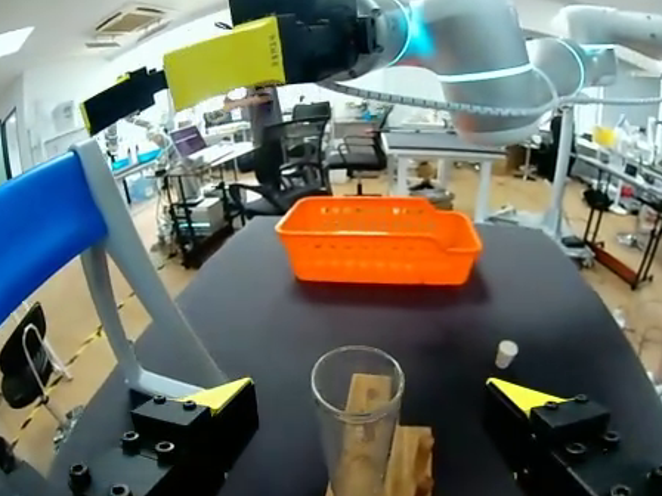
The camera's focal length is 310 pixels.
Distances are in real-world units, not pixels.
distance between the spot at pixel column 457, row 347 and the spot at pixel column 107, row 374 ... 1.71 m
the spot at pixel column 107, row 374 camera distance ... 1.25 m
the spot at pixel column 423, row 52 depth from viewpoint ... 0.27 m
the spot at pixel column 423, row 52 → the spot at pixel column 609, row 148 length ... 4.66 m
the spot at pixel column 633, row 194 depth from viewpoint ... 2.74 m
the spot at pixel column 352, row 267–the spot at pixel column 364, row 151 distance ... 2.49 m
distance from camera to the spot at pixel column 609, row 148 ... 2.88 m
